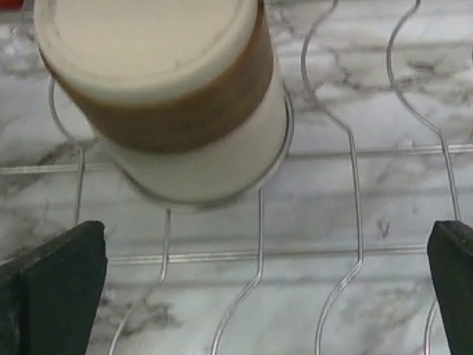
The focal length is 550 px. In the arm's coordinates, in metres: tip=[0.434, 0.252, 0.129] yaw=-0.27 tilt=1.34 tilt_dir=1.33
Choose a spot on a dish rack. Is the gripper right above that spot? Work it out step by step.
Dish rack: at (269, 352)
Going straight down, the gripper lands at: (296, 307)
Offset right in the picture ≈ -0.012 m
Offset up in the picture ≈ -0.020 m
Picture right, in the arm's axes = (cos(yaw), sin(yaw)) = (cos(-0.27), sin(-0.27)) = (0.964, -0.267)
Picture up, in the arm's axes = (-sin(yaw), cos(yaw)) = (0.267, 0.964)
Move = offset right × picture right + offset up × picture up = -0.012 × (0.964, -0.267) + (-0.020) × (0.267, 0.964) = (-0.017, -0.016) m
Target = tip + move = (0.434, 0.252) + (-0.017, -0.016) = (0.417, 0.236) m
Length of the move = √((-0.017)² + (-0.016)²) = 0.023 m
Lined up (within 0.02 m)? 0.023 ≥ 0.02, so no
